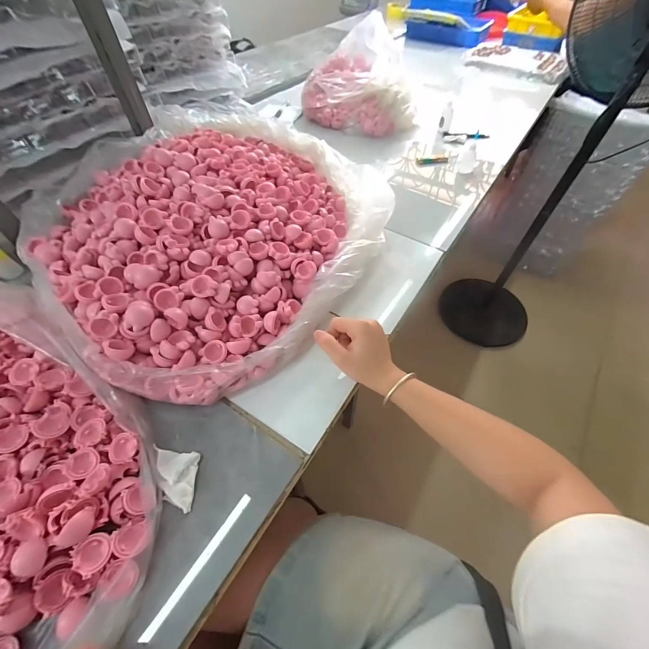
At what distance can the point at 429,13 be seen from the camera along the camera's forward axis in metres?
1.32

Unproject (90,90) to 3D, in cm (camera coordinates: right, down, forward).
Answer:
(-40.2, -40.6, 55.4)

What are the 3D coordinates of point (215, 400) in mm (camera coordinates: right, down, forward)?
(-134, 94, 393)

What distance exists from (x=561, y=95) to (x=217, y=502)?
5.463 ft

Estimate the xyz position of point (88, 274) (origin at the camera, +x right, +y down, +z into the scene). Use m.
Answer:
(-0.312, -0.067, 0.429)

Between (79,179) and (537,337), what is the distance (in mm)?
1563

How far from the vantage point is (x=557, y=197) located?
3.165 feet

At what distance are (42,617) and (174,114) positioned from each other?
0.74 metres

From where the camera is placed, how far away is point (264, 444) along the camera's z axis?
1.210ft

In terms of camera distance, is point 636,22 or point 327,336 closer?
point 327,336

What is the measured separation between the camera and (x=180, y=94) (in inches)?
29.83

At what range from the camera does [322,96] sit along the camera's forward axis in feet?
2.83

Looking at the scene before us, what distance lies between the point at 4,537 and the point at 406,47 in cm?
200.6

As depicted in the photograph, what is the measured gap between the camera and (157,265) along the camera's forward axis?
0.42 meters

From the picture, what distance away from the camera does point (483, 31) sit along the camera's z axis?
1.38 metres

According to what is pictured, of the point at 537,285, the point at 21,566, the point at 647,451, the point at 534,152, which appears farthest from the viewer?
the point at 537,285

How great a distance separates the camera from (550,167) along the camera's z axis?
1.23m

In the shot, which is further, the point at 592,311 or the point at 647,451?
the point at 592,311

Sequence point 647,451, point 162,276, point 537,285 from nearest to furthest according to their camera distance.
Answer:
point 162,276
point 647,451
point 537,285

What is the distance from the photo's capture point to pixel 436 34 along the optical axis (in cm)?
137.1

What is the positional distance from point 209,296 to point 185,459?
19.3 centimetres

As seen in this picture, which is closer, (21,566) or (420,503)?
(21,566)

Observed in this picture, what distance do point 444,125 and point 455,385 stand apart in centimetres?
97.7
